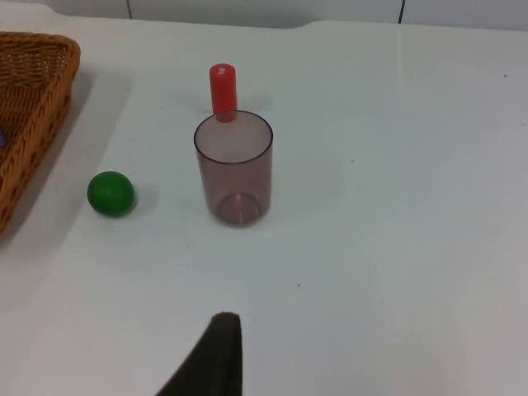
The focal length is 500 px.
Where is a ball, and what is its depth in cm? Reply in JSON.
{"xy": [111, 194], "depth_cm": 48.1}
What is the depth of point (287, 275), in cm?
45.9
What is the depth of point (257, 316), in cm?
43.2
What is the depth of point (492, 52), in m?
0.686
